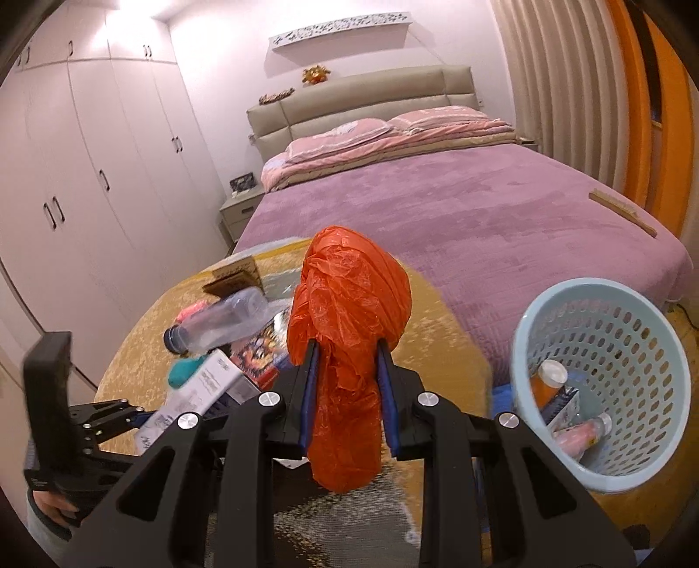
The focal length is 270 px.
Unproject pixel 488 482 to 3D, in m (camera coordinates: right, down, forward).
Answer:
(0.039, 0.056, 0.052)

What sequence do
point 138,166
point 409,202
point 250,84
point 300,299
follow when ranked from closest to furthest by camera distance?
point 300,299
point 409,202
point 138,166
point 250,84

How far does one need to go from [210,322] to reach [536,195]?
105.8 centimetres

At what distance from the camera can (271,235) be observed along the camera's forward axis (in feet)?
3.329

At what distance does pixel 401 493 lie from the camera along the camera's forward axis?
0.470ft

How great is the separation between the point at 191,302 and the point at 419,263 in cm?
51.2

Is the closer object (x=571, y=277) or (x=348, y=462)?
(x=348, y=462)

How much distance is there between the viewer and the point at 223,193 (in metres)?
2.274

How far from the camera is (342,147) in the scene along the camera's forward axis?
4.825ft

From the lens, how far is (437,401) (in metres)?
0.073

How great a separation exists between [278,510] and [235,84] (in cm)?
261.2

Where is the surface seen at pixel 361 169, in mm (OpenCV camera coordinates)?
(67, -654, 1444)

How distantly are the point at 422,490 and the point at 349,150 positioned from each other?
1.626m

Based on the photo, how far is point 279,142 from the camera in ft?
6.154

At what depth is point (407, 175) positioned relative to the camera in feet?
3.916

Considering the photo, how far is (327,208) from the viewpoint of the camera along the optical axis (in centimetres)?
108.6

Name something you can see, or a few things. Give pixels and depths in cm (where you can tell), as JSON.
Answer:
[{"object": "colourful wrapper", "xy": [258, 363], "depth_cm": 24.6}, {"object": "pink bottle", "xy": [576, 437]}, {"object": "bed", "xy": [459, 206], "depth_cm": 83.1}, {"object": "orange capped bottle", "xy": [546, 385], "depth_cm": 29.3}, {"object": "crumpled orange plastic bag", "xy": [350, 323], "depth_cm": 10.9}, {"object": "clear plastic bottle", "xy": [223, 323]}]

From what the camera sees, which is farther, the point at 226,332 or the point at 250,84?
the point at 250,84
